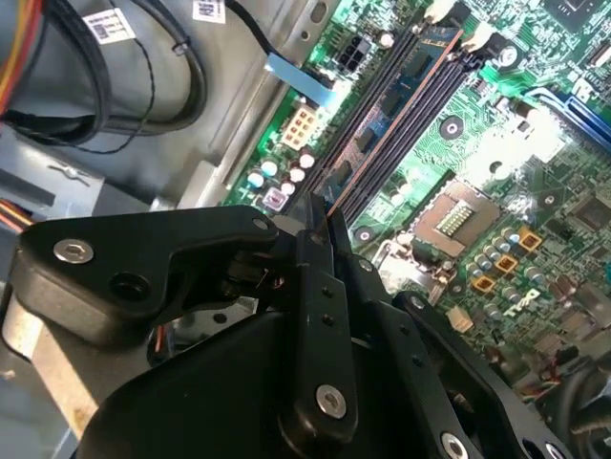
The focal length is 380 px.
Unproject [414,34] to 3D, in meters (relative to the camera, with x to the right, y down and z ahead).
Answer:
(0.049, -0.086, 0.165)

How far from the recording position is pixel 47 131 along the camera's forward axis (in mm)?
174

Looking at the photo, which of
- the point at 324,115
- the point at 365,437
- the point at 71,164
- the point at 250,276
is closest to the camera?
the point at 365,437

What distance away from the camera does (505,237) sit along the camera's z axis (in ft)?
0.729

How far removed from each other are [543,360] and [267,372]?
260 millimetres

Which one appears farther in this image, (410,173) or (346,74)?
(410,173)

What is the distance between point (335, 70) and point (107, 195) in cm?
13.9

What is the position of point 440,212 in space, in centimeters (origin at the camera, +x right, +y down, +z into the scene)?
(7.7, -0.9, 21.4)

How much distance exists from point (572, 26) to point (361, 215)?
0.431ft

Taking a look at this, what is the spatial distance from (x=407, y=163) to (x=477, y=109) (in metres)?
0.043

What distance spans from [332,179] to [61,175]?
11.9 centimetres

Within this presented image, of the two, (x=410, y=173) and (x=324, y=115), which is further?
(x=410, y=173)

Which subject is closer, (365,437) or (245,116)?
(365,437)

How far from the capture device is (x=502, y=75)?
0.180 metres

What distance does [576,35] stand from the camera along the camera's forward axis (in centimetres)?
17.1

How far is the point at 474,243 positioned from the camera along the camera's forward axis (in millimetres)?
225

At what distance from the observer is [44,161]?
0.509 ft

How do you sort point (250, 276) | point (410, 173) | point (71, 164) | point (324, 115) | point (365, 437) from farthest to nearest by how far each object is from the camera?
point (410, 173)
point (324, 115)
point (71, 164)
point (250, 276)
point (365, 437)

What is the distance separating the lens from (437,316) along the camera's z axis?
11.4 centimetres

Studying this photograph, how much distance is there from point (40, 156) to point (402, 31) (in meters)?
0.164

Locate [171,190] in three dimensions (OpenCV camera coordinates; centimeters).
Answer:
(-7.9, -2.2, 22.2)

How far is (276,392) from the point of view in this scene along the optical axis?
0.224 feet

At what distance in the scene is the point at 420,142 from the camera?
195 millimetres
